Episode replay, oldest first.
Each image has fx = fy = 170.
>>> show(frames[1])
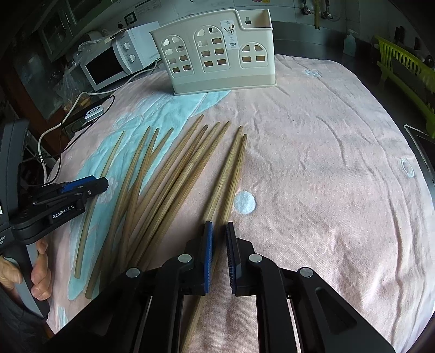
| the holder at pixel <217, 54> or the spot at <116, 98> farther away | the spot at <116, 98> |
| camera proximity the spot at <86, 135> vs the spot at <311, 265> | the spot at <311, 265> |
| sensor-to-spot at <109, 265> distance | 12.7 cm |
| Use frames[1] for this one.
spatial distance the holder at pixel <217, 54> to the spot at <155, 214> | 24.6 cm |
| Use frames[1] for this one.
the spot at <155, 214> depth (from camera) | 14.9 cm |
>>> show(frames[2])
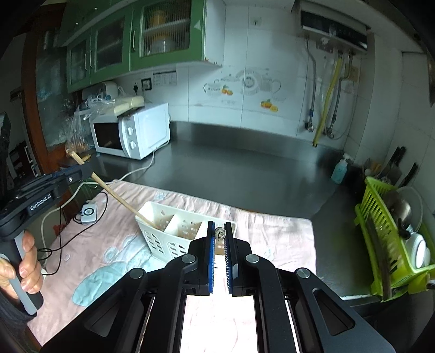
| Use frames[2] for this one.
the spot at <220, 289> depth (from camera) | 32.4 cm |
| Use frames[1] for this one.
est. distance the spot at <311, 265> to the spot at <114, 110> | 48.1 cm |
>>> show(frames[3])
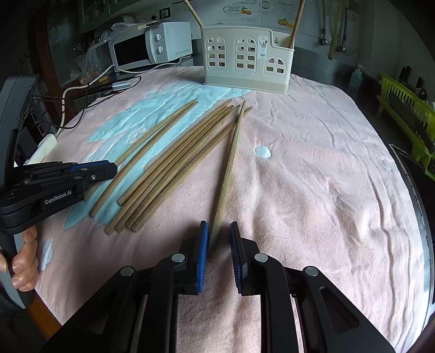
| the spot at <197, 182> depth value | 16.0 cm |
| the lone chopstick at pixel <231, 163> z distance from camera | 17.1 cm |
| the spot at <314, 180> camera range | 15.5 cm |
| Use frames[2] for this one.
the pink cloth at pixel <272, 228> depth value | 47.4 cm |
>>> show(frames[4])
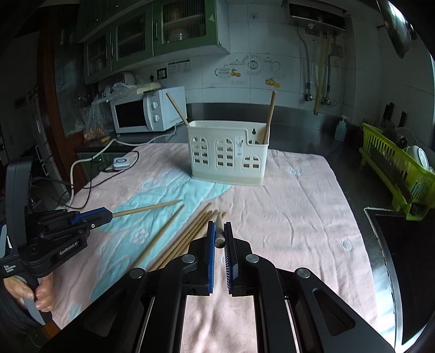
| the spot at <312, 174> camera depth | 45.1 cm |
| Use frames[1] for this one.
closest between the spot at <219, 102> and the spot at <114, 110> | the spot at <219, 102> |
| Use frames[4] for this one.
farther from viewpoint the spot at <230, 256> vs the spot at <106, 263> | the spot at <106, 263> |
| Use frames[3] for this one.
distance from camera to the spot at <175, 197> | 15.0 cm |
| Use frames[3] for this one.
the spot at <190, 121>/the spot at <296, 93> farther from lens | the spot at <296, 93> |
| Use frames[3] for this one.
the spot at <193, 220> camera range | 13.5 cm |
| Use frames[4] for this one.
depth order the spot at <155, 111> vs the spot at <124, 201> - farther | the spot at <155, 111> |
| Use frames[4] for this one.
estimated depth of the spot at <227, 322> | 16.3 cm |
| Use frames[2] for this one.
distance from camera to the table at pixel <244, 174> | 75.2 cm |
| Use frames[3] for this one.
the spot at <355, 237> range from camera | 11.0 cm |
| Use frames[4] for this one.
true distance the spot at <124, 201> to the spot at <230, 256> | 38.1 cm |
